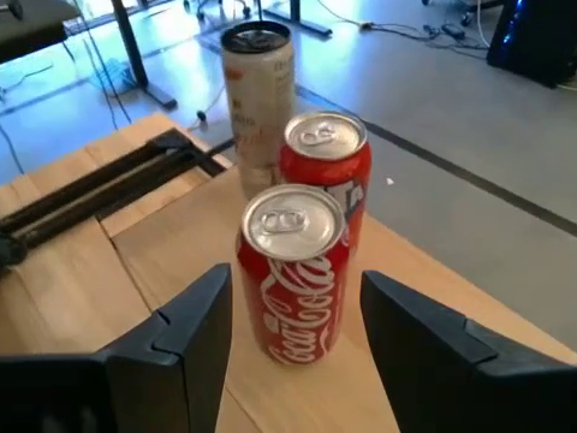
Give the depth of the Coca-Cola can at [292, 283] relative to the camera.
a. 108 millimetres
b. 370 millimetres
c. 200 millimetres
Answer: c. 200 millimetres
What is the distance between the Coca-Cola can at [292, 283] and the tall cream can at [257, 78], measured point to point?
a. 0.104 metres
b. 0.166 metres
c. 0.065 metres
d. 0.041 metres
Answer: b. 0.166 metres
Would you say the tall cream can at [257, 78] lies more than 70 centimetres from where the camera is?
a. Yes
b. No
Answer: b. No
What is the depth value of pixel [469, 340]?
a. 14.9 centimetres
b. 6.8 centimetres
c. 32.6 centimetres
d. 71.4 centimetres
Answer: b. 6.8 centimetres
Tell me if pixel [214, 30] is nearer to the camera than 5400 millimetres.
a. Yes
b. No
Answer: a. Yes
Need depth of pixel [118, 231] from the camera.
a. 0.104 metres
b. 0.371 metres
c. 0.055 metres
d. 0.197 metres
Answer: b. 0.371 metres
